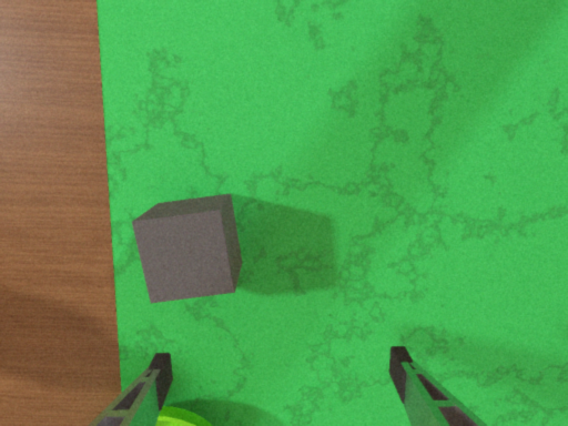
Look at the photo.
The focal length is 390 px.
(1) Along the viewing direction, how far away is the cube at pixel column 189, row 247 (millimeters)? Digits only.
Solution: 198
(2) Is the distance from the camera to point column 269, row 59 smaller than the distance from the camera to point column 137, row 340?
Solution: Yes.
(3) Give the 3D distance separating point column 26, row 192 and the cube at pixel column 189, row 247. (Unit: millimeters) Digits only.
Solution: 116
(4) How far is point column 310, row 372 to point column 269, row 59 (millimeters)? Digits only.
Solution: 201
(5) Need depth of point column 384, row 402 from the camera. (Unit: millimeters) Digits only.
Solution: 273
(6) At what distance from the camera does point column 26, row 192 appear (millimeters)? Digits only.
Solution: 234
